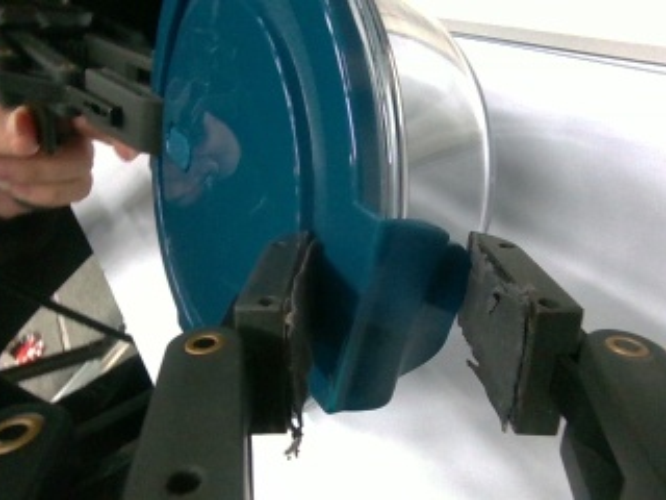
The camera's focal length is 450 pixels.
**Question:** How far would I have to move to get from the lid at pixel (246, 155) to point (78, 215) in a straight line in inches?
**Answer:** 12.4 inches

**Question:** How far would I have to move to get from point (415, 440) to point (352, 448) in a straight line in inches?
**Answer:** 1.0 inches

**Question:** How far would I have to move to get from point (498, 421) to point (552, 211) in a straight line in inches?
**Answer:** 3.2 inches

